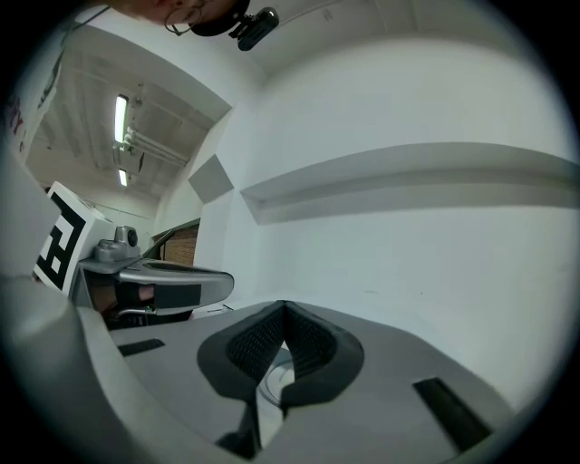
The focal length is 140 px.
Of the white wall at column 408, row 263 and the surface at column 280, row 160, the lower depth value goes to the white wall at column 408, row 263.
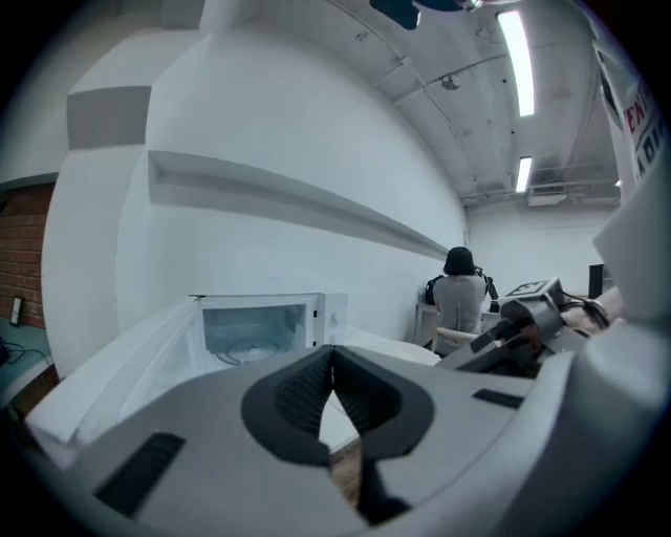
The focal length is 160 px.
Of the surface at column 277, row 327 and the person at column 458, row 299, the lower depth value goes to the surface at column 277, row 327.
